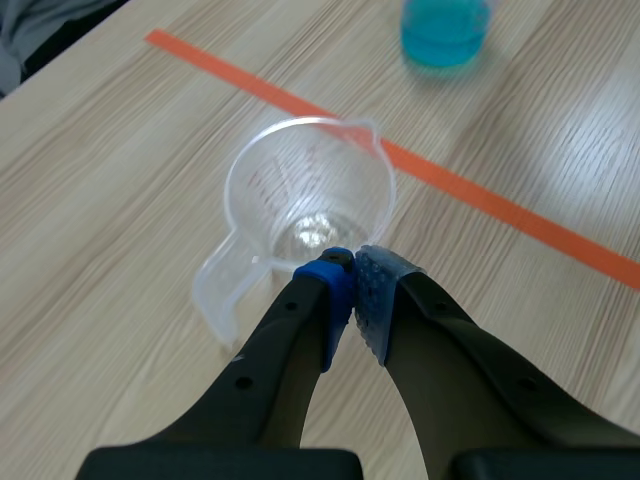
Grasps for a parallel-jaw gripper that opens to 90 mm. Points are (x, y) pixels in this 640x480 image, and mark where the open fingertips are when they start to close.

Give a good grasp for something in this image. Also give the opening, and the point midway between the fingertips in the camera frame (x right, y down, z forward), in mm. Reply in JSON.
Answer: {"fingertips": [[222, 187], [295, 296]], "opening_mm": 88, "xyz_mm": [-40, -6, 236]}

